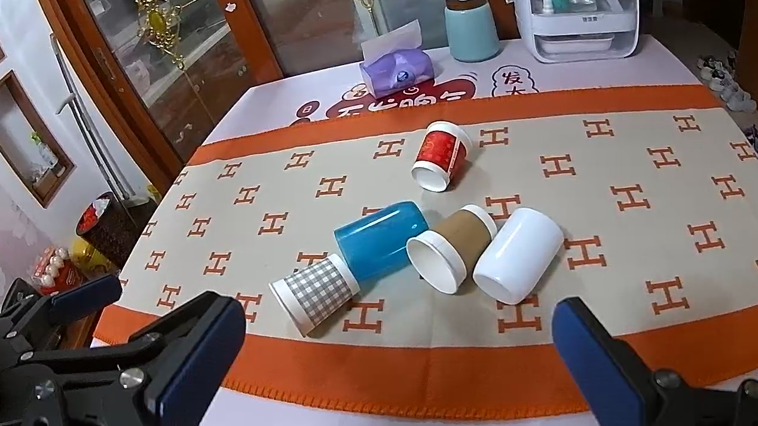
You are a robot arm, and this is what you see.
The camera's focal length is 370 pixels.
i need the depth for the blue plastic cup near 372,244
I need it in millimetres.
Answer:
approx. 402 millimetres
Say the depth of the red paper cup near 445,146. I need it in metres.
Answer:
approx. 0.48 metres
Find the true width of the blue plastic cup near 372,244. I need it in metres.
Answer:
approx. 0.07 metres
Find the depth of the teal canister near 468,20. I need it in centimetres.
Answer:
approx. 68 centimetres
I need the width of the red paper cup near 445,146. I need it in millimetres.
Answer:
approx. 62 millimetres
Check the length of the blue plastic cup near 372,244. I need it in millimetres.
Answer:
approx. 100 millimetres
